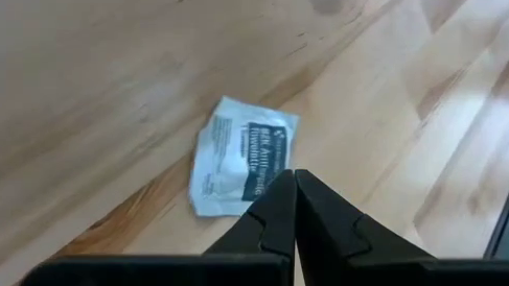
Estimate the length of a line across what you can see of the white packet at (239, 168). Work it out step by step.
Actual size ~ 5.2 cm
Endpoints: (229, 215), (253, 104)
Apparent size = sqrt((253 - 229)**2 + (215 - 104)**2) = 114 px
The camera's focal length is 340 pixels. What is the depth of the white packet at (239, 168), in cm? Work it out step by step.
Depth = focal length * actual size / apparent size = 340 * 5.2 / 114 = 15.5 cm
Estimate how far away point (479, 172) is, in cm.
29.7
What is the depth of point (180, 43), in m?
0.143
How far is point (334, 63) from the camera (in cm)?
19.9
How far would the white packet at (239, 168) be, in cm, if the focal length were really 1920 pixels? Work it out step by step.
Depth = focal length * actual size / apparent size = 1920 * 5.2 / 114 = 87.6 cm
